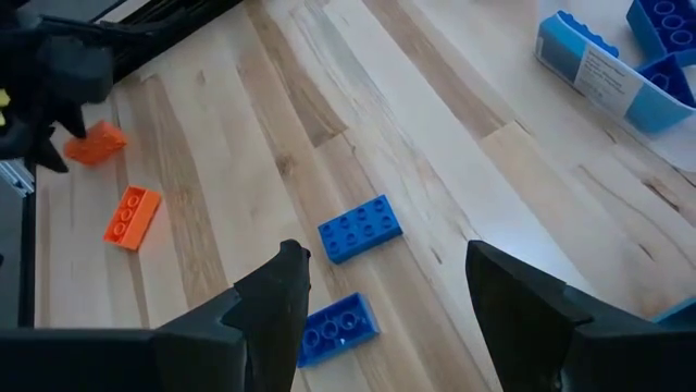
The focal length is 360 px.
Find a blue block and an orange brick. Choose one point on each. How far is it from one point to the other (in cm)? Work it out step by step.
Blue block: at (342, 326), depth ≈ 26.5 cm
Orange brick: at (134, 213), depth ≈ 37.3 cm
Difference in the image plane ≈ 23.8 cm
Depth difference = 37.3 - 26.5 = 10.8 cm
Distance = √(difference in the image plane² + depth difference²) = √(23.8² + 10.8²) = 26.1 cm
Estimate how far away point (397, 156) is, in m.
0.330
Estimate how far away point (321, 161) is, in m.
0.353
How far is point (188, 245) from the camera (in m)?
0.363
